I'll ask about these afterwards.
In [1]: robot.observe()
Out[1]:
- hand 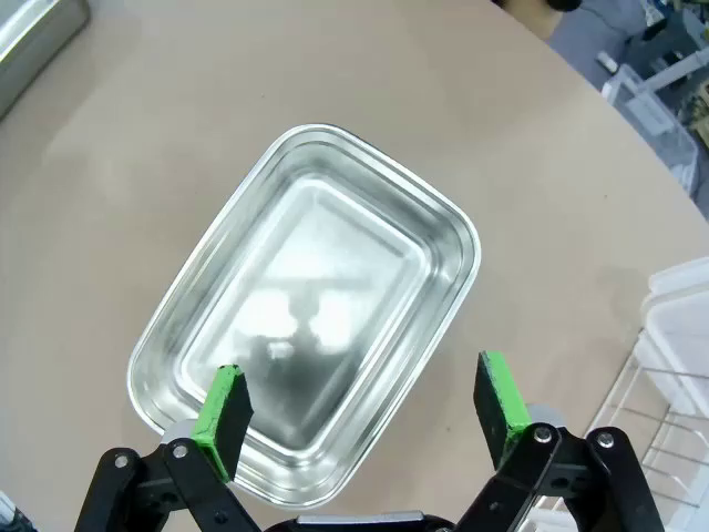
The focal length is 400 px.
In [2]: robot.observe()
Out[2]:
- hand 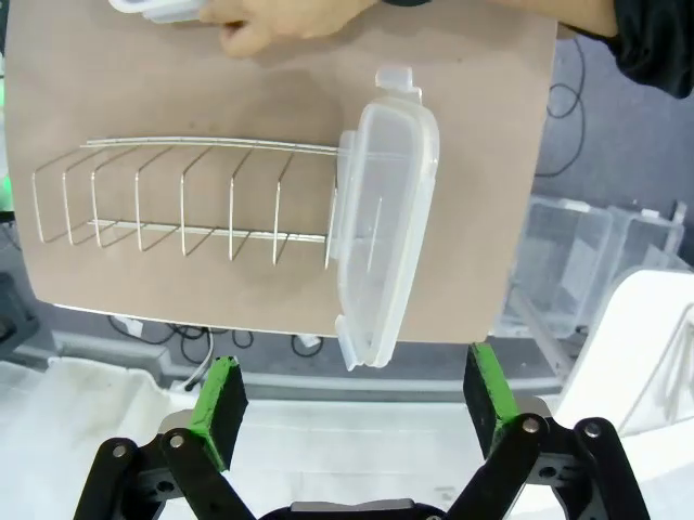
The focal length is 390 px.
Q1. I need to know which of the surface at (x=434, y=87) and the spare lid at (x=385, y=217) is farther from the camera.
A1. the surface at (x=434, y=87)

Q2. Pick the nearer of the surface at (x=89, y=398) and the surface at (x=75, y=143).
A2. the surface at (x=75, y=143)

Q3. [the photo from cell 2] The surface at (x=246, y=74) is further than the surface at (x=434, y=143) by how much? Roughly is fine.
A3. 4 inches

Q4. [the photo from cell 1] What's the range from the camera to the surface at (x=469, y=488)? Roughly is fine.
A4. 10 inches

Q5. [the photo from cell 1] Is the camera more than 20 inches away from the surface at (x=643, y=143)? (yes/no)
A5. no

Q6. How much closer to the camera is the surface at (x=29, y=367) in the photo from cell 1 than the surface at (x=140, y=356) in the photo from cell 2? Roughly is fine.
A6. 51 inches

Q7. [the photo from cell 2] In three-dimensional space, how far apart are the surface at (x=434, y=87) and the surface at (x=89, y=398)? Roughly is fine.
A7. 65 inches

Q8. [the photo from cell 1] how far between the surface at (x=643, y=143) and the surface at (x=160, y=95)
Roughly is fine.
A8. 17 inches

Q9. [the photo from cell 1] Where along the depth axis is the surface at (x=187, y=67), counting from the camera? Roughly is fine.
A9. 10 inches

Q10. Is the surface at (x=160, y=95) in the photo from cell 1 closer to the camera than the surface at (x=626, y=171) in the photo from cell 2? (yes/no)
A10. yes

